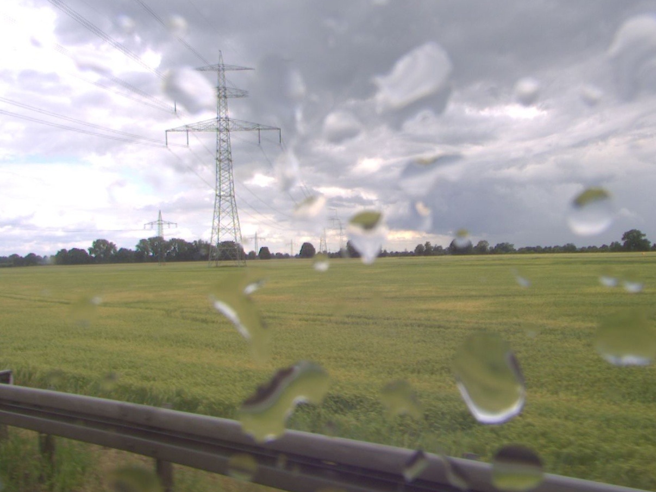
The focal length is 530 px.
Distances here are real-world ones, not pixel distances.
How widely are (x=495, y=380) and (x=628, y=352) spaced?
495cm

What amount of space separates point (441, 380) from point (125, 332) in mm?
12696

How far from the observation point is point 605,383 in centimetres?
1019

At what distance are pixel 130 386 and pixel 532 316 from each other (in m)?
17.7

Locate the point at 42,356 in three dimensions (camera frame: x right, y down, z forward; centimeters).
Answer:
(-746, 281, 1459)

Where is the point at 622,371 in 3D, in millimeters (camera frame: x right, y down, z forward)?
(6457, 2626, 11069)

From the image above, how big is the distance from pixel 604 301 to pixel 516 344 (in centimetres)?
1547

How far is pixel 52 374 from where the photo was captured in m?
11.3

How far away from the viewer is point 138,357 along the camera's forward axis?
46.8 ft

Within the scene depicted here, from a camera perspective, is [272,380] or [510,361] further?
[510,361]

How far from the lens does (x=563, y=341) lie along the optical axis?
15438mm

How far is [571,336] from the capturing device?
16240mm

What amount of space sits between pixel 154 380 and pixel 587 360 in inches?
385

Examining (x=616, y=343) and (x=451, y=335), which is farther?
(x=451, y=335)

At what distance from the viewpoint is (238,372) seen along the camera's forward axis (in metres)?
11.8

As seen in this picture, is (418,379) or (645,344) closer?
(418,379)

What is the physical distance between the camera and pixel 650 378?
10192mm

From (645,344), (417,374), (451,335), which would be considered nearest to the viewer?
(417,374)

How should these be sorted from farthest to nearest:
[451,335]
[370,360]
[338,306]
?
[338,306] → [451,335] → [370,360]

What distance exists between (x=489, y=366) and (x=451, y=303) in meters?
16.9

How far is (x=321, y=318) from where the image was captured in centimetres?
2337

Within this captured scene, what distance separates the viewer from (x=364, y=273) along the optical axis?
78.3 metres

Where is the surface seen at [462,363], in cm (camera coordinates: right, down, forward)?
(319, 267, 1230)
